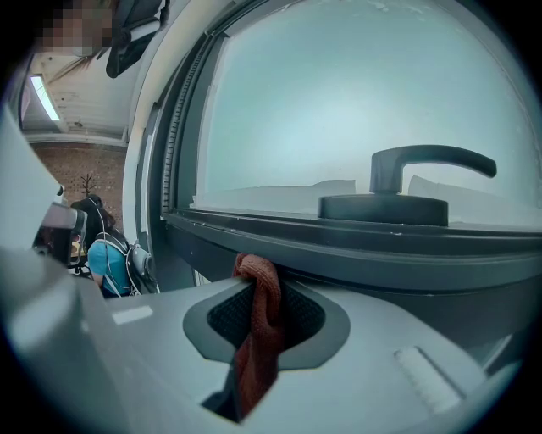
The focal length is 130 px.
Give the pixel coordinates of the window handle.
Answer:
[388, 173]

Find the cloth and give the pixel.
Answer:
[257, 339]

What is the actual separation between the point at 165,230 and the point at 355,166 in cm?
39.6

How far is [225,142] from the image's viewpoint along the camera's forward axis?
23.9cm

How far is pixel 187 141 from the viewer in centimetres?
25.9

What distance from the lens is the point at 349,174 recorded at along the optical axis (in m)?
0.124

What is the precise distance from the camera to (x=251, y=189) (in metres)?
0.204

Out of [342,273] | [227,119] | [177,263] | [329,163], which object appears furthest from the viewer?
[177,263]

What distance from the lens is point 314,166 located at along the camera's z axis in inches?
5.74

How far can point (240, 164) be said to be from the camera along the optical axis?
21.7 cm

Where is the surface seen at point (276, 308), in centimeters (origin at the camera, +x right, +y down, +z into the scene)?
(0.5, 7.4, 8.6)

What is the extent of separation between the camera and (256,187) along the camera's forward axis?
0.199m

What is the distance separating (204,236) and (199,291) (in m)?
0.090

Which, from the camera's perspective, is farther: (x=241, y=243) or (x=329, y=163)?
(x=329, y=163)

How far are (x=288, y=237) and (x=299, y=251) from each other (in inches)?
0.85

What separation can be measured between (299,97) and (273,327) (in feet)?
0.899

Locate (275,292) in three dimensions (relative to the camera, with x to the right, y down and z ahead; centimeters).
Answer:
(0.4, 5.8, 8.6)

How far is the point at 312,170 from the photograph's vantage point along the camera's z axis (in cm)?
14.8
